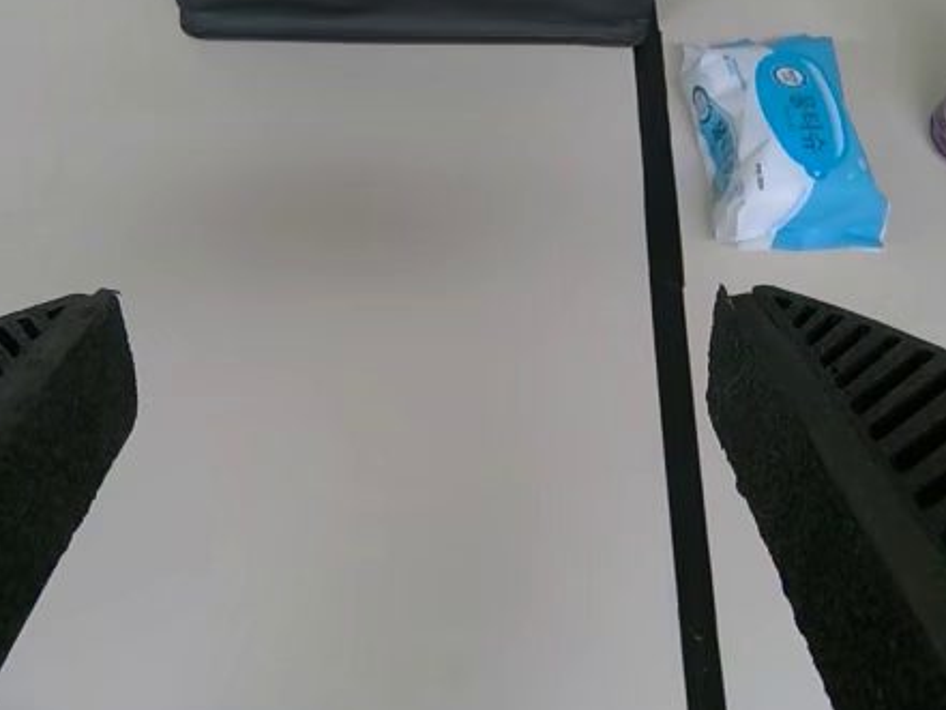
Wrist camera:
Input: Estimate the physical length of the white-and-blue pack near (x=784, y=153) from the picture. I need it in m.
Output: About 0.120 m
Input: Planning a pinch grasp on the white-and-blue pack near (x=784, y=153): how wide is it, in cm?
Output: About 8.1 cm
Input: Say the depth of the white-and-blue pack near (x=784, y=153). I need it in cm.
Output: About 44.2 cm
